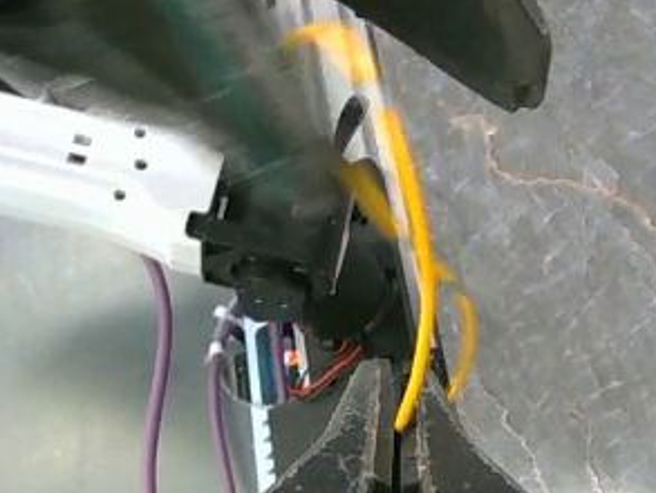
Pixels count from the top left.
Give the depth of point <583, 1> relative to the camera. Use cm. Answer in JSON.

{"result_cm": 56.7}

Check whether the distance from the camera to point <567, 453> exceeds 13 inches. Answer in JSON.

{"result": true}

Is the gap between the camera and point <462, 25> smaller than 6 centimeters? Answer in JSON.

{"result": false}

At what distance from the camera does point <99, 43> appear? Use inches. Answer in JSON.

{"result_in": 5.5}

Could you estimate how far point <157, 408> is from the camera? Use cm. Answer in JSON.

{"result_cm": 59.3}

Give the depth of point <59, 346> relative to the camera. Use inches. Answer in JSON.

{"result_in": 26.5}

